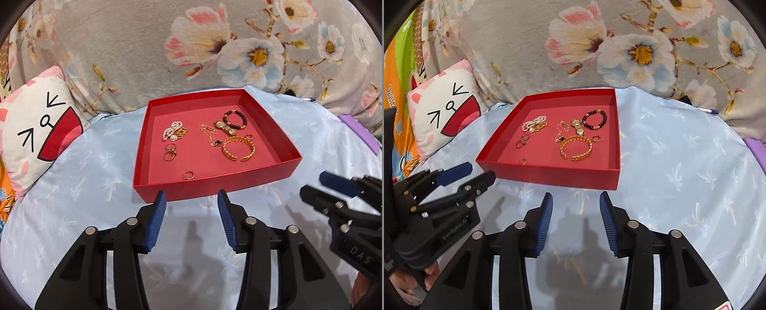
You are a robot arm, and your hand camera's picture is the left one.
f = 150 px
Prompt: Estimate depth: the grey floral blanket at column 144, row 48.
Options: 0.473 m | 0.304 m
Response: 0.304 m

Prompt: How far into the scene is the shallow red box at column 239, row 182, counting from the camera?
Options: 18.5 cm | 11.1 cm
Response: 18.5 cm

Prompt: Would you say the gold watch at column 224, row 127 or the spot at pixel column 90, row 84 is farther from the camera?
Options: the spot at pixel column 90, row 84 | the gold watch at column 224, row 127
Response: the spot at pixel column 90, row 84

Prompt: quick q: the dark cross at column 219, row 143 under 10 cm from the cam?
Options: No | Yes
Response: No

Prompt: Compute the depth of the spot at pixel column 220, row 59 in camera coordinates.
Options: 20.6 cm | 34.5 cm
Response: 34.5 cm

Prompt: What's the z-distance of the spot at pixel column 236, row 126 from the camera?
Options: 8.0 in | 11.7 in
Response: 11.7 in

